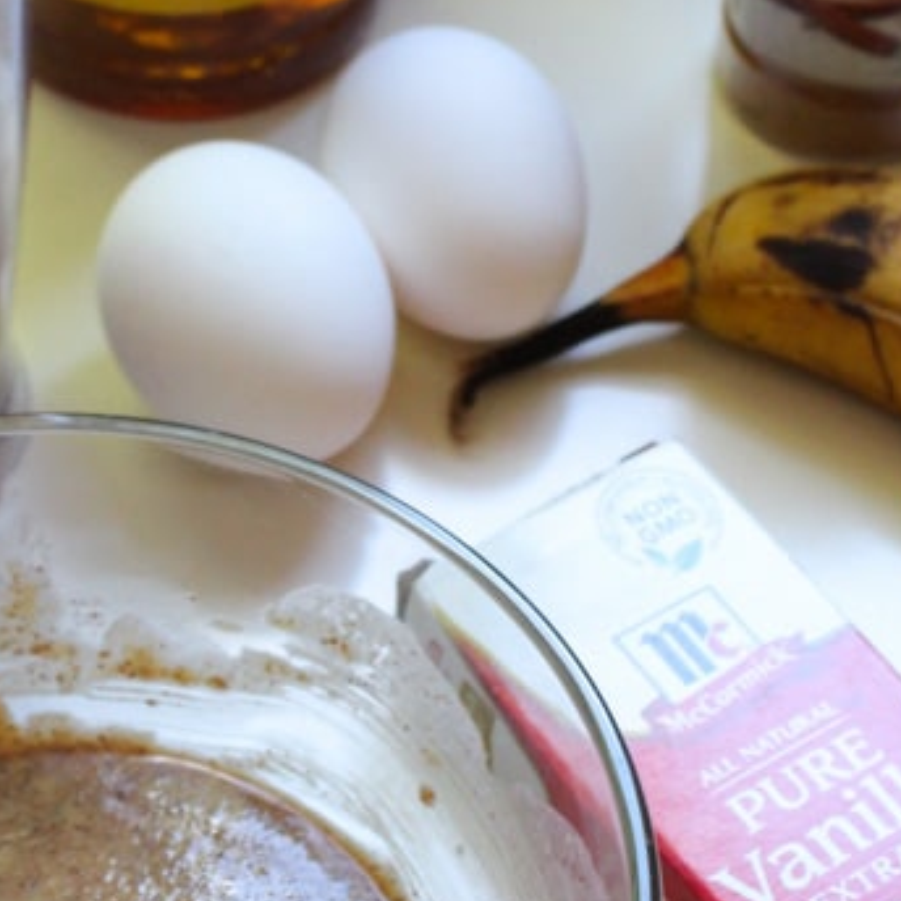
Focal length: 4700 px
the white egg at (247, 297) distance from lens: 0.76 meters
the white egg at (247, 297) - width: 0.05 meters
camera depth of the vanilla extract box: 0.72 meters
